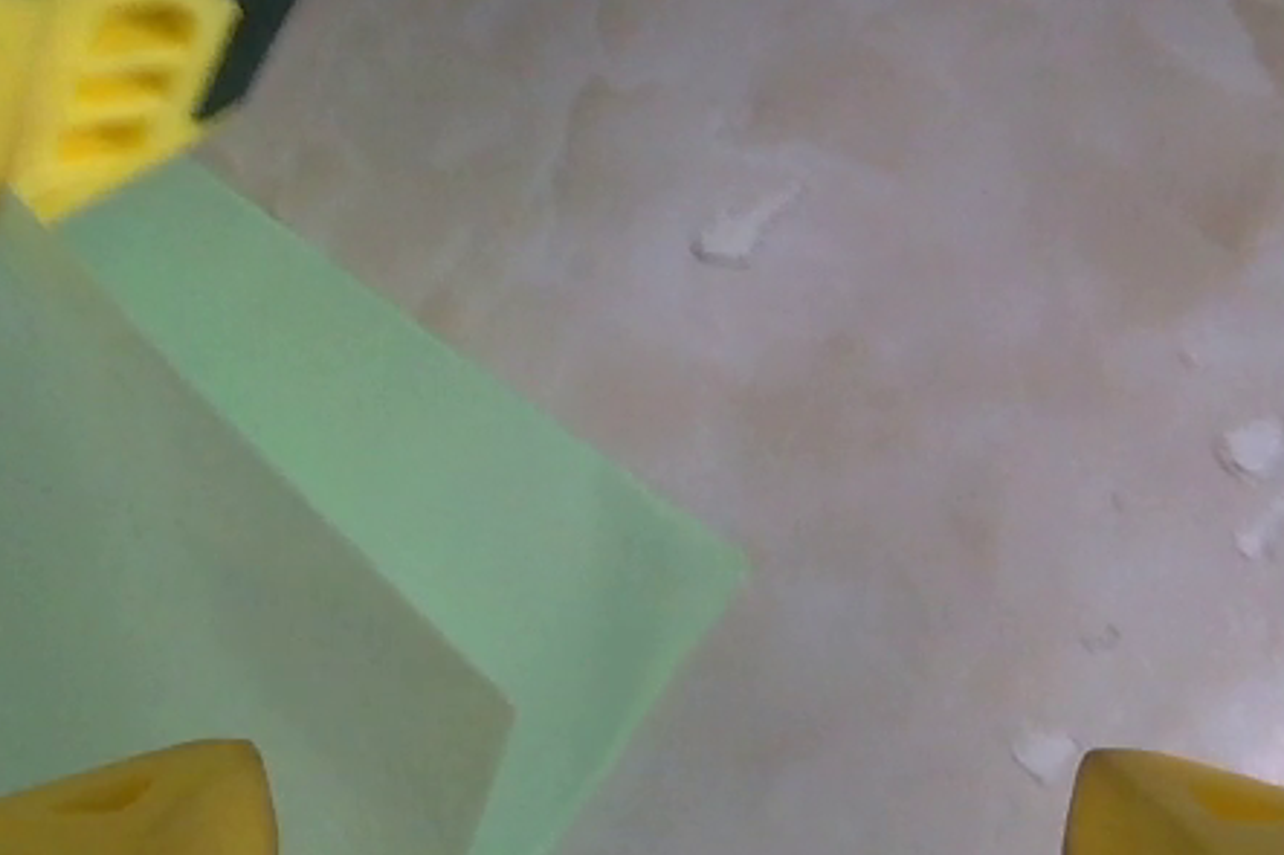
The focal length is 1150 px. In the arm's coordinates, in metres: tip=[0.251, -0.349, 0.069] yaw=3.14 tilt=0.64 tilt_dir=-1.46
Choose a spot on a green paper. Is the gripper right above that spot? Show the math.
Green paper: at (566, 581)
Where the gripper would land: (704, 729)
Error right in the image ~ -0.018 m
Error up in the image ~ 0.019 m
Image right, in the arm's axes = (cos(yaw), sin(yaw)) = (cos(3.14), sin(3.14)) = (-1.000, 0.002)
Image up, in the arm's axes = (-sin(yaw), cos(yaw)) = (-0.002, -1.000)
Move = error right * image right + error up * image up = -0.018 * (-1.000, 0.002) + 0.019 * (-0.002, -1.000) = (0.018, -0.019) m
New position = tip + move = (0.251, -0.349) + (0.018, -0.019) = (0.269, -0.368) m
Length of the move = sqrt(0.018**2 + (-0.019)**2) = 0.026 m
Lined up (within 0.02 m)? 0.026 >= 0.02, so no
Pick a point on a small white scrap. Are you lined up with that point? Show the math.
Small white scrap: at (731, 236)
Where the gripper would land: (704, 729)
Error right in the image ~ 0.004 m
Error up in the image ~ 0.065 m
Image right, in the arm's axes = (cos(yaw), sin(yaw)) = (cos(3.14), sin(3.14)) = (-1.000, 0.002)
Image up, in the arm's axes = (-sin(yaw), cos(yaw)) = (-0.002, -1.000)
Move = error right * image right + error up * image up = 0.004 * (-1.000, 0.002) + 0.065 * (-0.002, -1.000) = (-0.004, -0.065) m
New position = tip + move = (0.251, -0.349) + (-0.004, -0.065) = (0.247, -0.414) m
Length of the move = sqrt((-0.004)**2 + (-0.065)**2) = 0.065 m
Lined up (within 0.02 m)? 0.065 >= 0.02, so no
